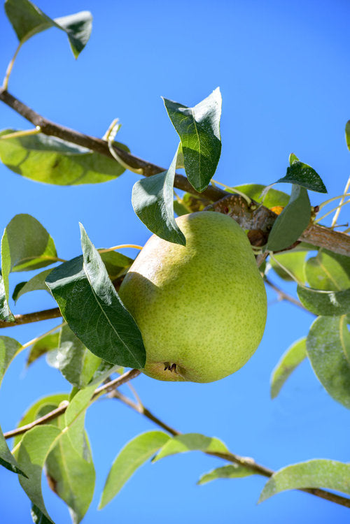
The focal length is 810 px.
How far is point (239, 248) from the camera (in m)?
0.448
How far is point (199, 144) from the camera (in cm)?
39.6
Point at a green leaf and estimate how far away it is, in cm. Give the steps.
Location: (96, 308)
Edges: (68, 262), (131, 367)
Size in the image = sqrt((131 - 68)^2 + (367 - 262)^2) = 122 px
Real size ≈ 6.1 cm
Depth = focal length * real size / size in the image = 810 * 6.1 / 122 = 40.5 cm
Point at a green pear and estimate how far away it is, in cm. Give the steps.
Location: (197, 300)
Edges: (190, 380), (206, 211)
Size in the image = sqrt((206 - 190)^2 + (380 - 211)^2) = 170 px
Real size ≈ 9.0 cm
Depth = focal length * real size / size in the image = 810 * 9.0 / 170 = 42.9 cm
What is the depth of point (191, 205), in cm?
58.8
